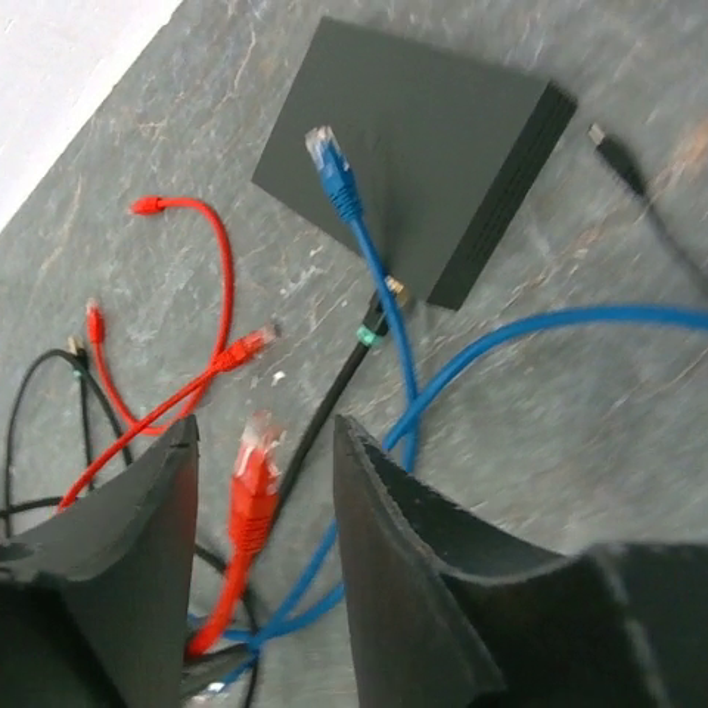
Is the target, the red plug @ (148,205), left or right of where the fingers are?
=> Left.
How far is the red plug @ (148,205) from me, looking through this camera?
=> 0.515 metres.
